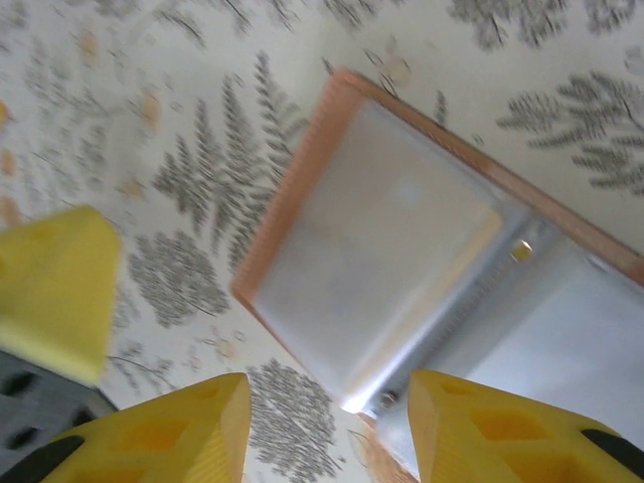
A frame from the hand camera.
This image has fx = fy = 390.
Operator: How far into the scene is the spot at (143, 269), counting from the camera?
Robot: I'd estimate 0.215 meters.
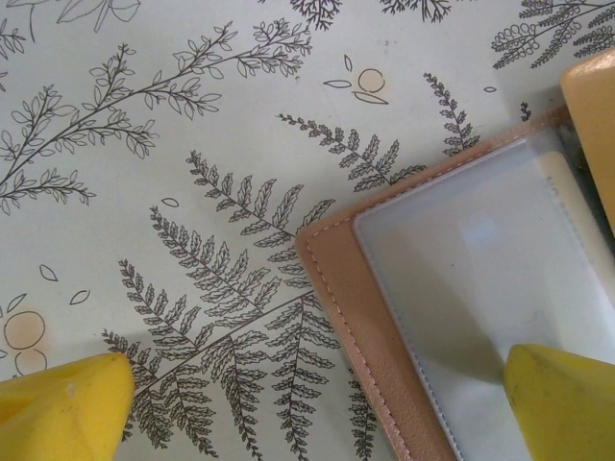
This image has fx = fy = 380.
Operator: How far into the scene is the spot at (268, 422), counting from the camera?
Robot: I'd estimate 0.105 meters.
